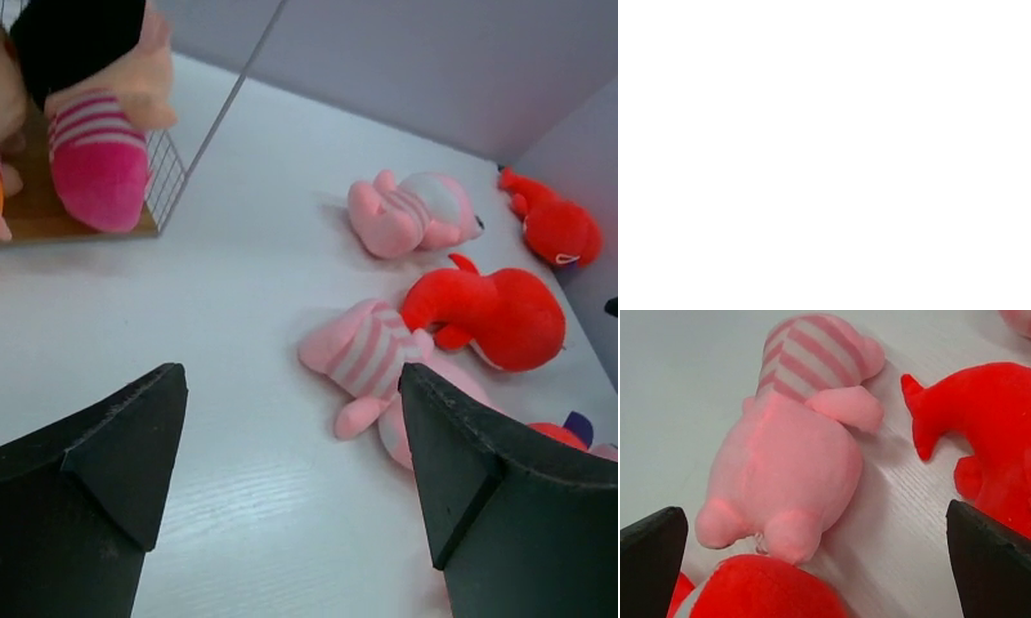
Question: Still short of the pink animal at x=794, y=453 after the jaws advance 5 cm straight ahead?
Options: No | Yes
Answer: Yes

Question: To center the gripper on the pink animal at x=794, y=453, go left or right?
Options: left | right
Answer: left

